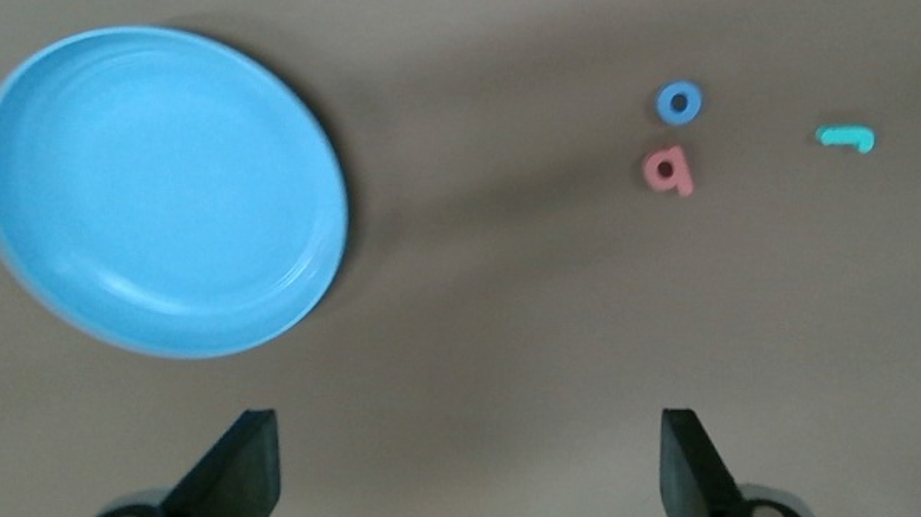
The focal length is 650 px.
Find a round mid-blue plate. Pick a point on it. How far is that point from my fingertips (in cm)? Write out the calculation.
Where the fingertips would meet: pixel (471, 423), depth ≈ 16.4 cm
Round mid-blue plate: pixel (163, 191), depth ≈ 37.7 cm
Forward = object depth − fingertip depth = 37.7 − 16.4 = 21.3 cm
Right of the fingertips ≈ -19.4 cm
Down from the fingertips ≈ -5.4 cm
Distance = √(forward² + right² + down²) = √(21.3² + (-19.4)² + (-5.4)²) = 29.3 cm
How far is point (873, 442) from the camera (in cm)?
46.9
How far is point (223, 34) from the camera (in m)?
0.354
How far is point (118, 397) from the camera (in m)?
0.429
